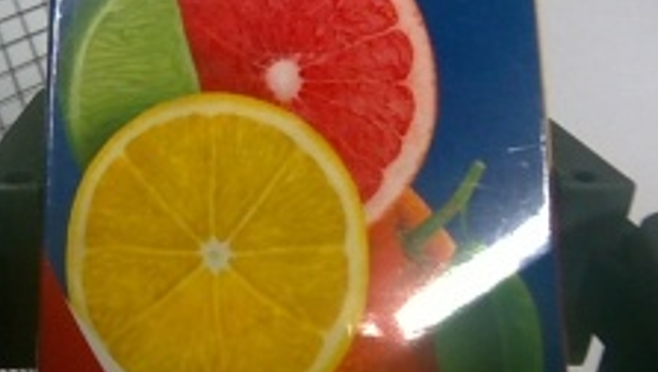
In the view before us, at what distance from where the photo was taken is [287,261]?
7.3 cm

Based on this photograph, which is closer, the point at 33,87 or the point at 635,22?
the point at 33,87

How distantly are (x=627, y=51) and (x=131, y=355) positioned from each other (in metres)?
0.335

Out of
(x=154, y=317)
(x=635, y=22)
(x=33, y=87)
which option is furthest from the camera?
(x=635, y=22)

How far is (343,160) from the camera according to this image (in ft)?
0.246

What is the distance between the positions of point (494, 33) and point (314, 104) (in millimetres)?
23

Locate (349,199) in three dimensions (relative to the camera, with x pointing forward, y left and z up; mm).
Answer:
(75, -2, -1)

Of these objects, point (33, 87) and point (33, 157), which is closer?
point (33, 157)

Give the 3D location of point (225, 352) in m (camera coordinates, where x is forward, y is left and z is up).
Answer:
(0.071, 0.012, -0.018)

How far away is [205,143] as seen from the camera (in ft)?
0.238

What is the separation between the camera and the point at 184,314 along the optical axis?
7.1cm

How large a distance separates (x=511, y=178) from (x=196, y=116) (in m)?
0.037

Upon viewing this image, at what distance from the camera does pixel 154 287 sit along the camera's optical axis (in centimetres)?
7.1

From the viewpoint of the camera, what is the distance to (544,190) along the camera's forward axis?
0.258 feet

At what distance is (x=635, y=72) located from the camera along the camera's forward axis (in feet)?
1.127

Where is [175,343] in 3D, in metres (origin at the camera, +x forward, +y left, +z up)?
(0.071, 0.017, -0.018)

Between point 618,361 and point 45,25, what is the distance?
11.06 inches

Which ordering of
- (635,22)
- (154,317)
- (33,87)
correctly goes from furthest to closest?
1. (635,22)
2. (33,87)
3. (154,317)

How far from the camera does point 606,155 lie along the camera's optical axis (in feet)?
1.082

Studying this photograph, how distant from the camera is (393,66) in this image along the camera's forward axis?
77 mm

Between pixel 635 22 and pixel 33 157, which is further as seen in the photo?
pixel 635 22

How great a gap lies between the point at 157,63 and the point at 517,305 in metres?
0.049
